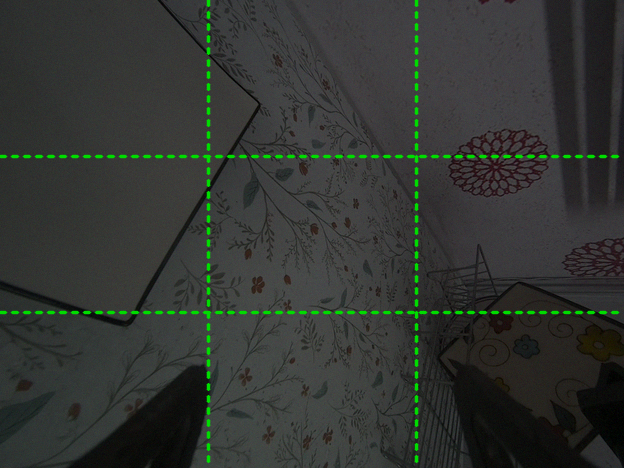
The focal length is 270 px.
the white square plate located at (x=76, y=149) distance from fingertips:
21.6 centimeters
